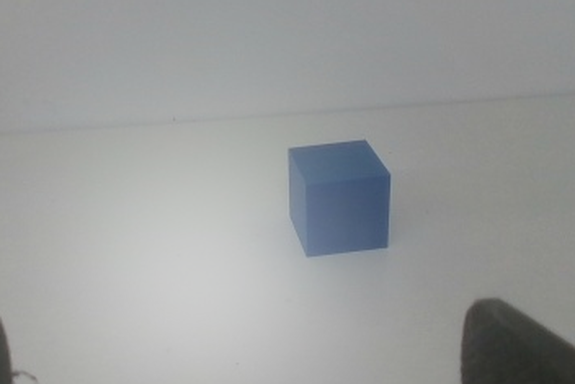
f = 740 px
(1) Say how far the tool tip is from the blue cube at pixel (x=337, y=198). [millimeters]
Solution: Roughly 312 millimetres.
